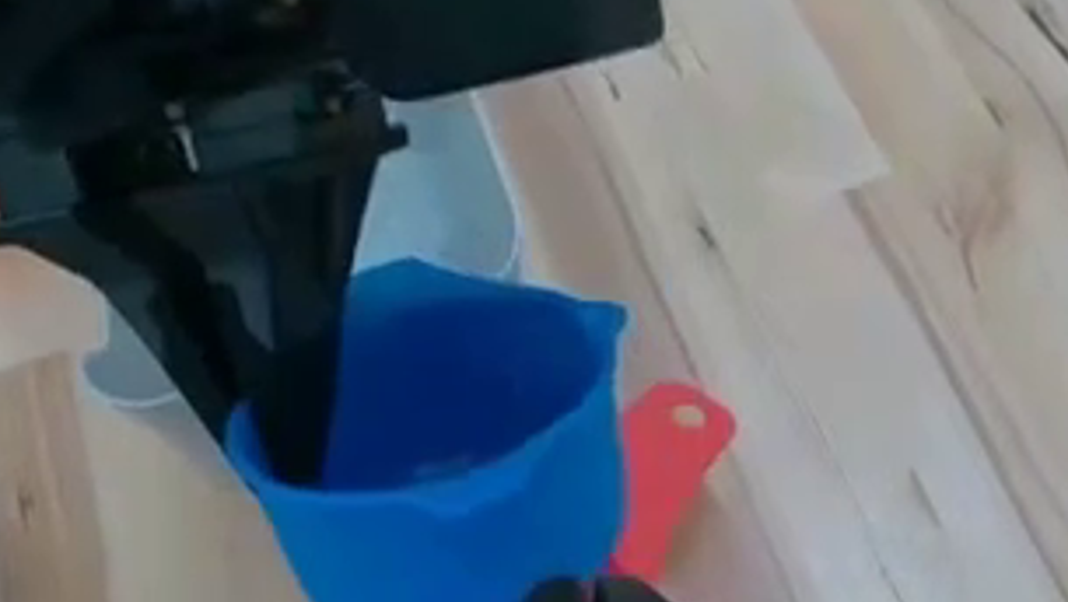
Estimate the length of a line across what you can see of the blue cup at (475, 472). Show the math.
Physical span ≈ 8.5 cm
Edge pixels: (232, 418), (625, 506)
Span in the image = √((625 - 232)² + (506 - 418)²) = 403 px
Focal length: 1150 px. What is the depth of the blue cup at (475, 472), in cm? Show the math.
Depth = focal length × physical span / span in the image = 1150 × 8.5 / 403 = 24.3 cm
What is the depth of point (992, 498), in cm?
36.3
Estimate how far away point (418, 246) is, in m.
0.434
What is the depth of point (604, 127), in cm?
44.6
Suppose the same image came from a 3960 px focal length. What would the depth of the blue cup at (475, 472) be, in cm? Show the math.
Depth = focal length × physical span / span in the image = 3960 × 8.5 / 403 = 83.5 cm
